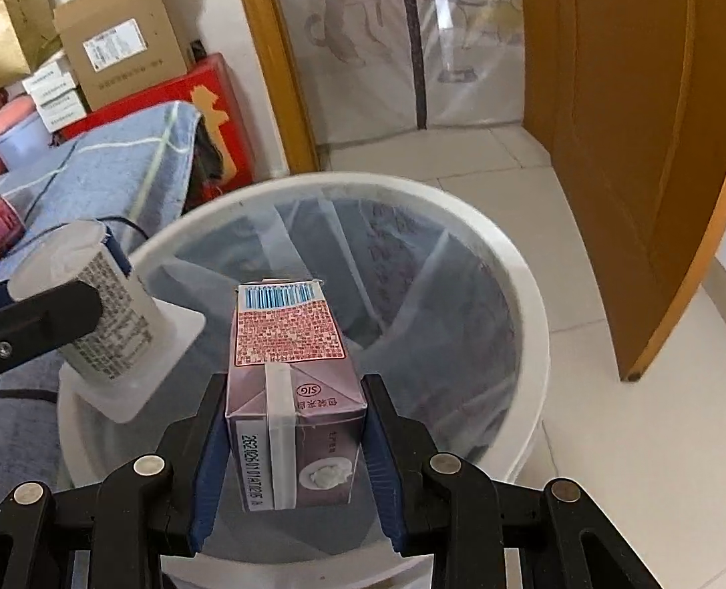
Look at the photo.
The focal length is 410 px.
What depth does the camera see the purple rectangular drink carton at (292, 371) at?
A: 11.2 cm
B: 2.5 cm
C: 5.3 cm
A
Looking at this photo, what's the depth of pixel (315, 300)?
A: 26.3 cm
B: 14.4 cm
B
whats closer to the camera pixel (248, 318) or pixel (374, 141)
A: pixel (374, 141)
B: pixel (248, 318)
B
I'd like the distance from the camera to pixel (65, 471).
A: 14.8 cm
B: 3.7 cm
C: 7.4 cm
D: 29.9 cm
A
What's the range from the camera to pixel (446, 157)?
A: 221.0 cm
B: 125.7 cm
C: 388.3 cm
D: 682.3 cm
B
If you stretched a string from the purple rectangular drink carton at (292, 371) straight to pixel (315, 300), how long would it be?
A: 3.8 cm
B: 38.1 cm
C: 8.1 cm
D: 17.6 cm
A
Does pixel (236, 218) lie beyond 10 cm of the camera?
A: No
B: Yes
B
Estimate how far from the lens pixel (58, 114) is.
A: 124.3 cm
B: 66.7 cm
B
